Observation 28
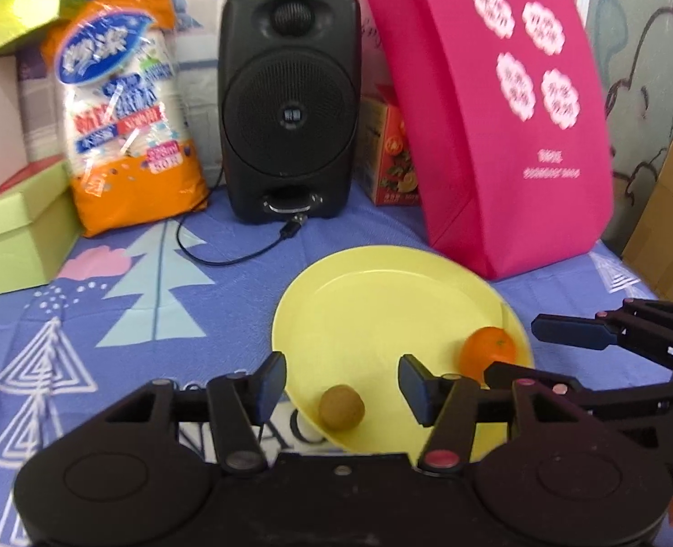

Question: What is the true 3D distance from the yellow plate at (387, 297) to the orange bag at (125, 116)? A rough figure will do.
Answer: Roughly 0.30 m in a straight line.

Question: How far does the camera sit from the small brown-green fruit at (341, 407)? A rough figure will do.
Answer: About 0.17 m from the camera.

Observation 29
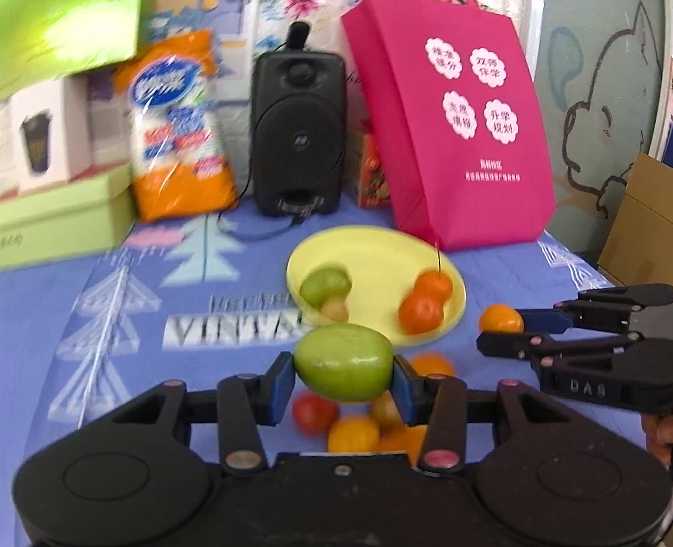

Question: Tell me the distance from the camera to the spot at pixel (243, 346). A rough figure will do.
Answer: I'd say 0.27 m.

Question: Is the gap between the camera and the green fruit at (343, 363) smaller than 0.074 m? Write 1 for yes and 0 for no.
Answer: 0

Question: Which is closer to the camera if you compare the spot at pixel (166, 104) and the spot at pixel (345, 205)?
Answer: The spot at pixel (166, 104) is in front.

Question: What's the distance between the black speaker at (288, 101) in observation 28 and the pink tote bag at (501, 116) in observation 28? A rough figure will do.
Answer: Best guess: 0.19 m.

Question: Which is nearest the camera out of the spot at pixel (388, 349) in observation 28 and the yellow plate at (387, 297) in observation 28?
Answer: Going with the spot at pixel (388, 349) in observation 28.

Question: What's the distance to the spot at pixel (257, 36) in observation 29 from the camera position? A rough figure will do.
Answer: Maybe 0.42 m.

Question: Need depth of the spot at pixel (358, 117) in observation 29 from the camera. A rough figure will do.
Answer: Roughly 0.50 m.

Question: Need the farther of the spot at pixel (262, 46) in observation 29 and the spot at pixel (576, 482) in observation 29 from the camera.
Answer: The spot at pixel (262, 46) in observation 29 is farther.

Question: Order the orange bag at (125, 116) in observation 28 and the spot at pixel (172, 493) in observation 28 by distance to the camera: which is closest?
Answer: The spot at pixel (172, 493) in observation 28 is in front.

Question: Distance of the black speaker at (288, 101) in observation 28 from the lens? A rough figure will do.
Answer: About 0.26 m.

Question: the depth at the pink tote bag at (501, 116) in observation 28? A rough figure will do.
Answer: I'd say 0.26 m.

